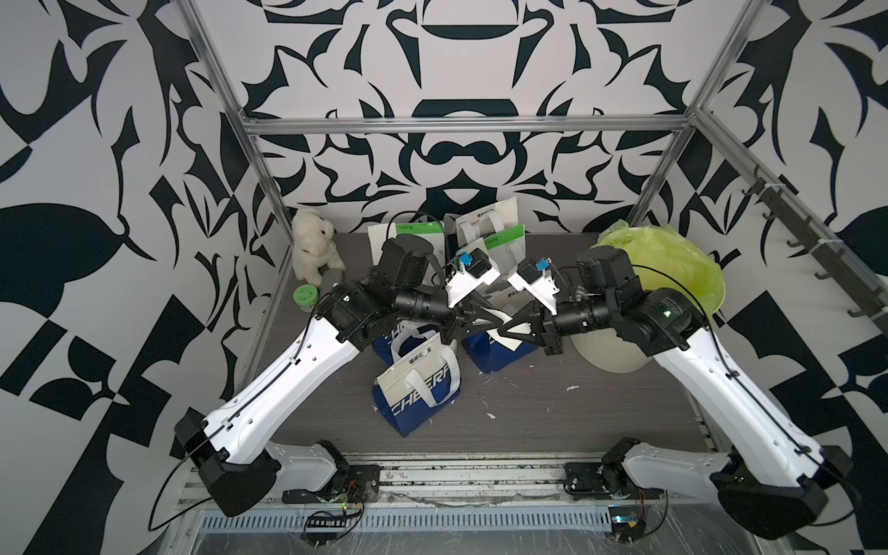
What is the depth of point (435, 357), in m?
0.714
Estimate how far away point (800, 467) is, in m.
0.378
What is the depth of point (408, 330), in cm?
80.8
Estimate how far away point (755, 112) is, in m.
0.773
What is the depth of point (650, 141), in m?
1.028
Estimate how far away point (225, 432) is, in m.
0.390
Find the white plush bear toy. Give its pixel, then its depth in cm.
(314, 246), 97.9 cm
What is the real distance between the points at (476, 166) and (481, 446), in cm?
78.1
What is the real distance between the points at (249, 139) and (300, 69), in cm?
25.6
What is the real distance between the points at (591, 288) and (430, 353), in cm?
33.7
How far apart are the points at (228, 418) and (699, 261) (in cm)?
91.1
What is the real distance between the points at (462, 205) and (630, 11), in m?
0.645
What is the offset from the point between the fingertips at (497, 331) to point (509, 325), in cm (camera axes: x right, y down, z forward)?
1.7, -1.4, -2.0
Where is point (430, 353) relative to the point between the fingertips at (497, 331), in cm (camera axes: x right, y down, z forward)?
-11.9, 6.0, 9.6
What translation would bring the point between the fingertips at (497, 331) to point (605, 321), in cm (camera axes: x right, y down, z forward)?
14.6, -3.1, -8.7
